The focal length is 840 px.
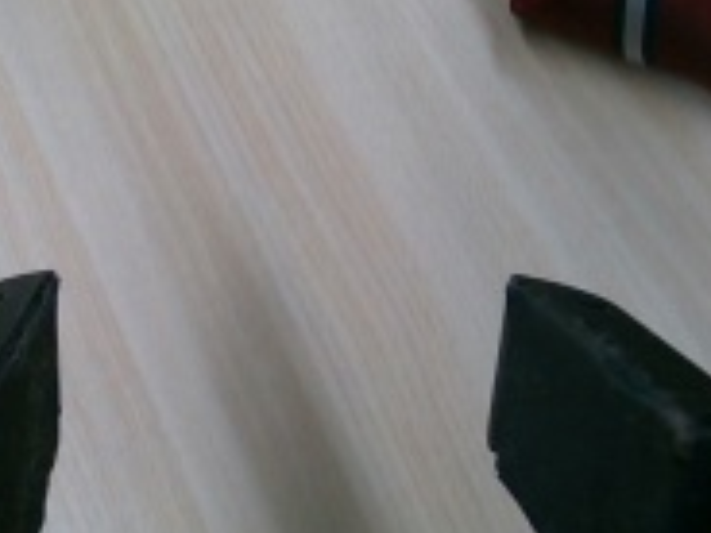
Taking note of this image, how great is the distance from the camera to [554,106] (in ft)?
0.58

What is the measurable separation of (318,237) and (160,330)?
3.6cm

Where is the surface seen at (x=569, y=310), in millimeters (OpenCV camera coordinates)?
(22, 5, 96)

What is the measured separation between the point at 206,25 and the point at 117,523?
0.10 m

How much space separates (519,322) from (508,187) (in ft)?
0.24

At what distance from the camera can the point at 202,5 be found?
175 millimetres

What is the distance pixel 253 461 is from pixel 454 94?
0.08 metres

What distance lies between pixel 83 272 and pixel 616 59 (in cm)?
11.5

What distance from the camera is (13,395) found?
0.08 meters

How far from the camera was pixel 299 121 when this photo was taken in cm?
17.2

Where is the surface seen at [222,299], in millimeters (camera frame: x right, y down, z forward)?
(-26, 6, 164)

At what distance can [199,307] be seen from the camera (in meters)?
0.16

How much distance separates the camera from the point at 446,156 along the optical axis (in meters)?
0.17

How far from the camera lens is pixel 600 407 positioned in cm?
8.7

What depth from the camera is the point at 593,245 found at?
172 millimetres

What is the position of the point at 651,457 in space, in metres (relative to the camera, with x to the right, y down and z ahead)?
(0.025, 0.017, 0.079)

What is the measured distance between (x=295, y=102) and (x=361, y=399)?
6.1 cm

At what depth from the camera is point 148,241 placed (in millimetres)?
164
